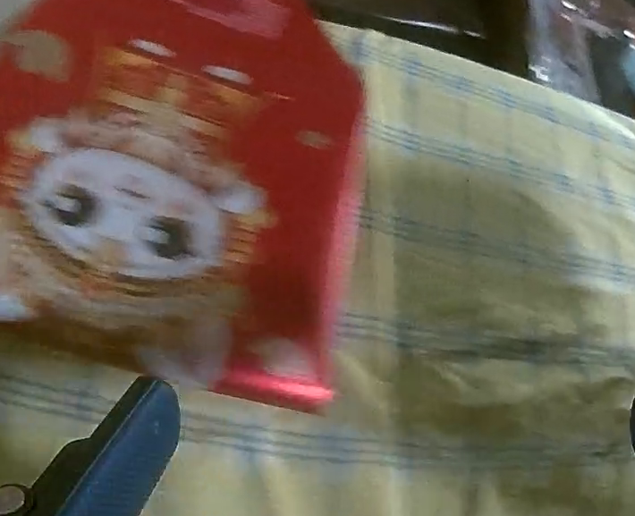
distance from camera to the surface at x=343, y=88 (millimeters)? 226 mm
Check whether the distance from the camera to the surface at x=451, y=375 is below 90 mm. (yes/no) No
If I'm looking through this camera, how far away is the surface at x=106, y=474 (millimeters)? 84 mm
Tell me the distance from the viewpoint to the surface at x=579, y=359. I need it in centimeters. 22.4 cm
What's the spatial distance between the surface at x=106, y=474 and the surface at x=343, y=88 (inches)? 7.2 in
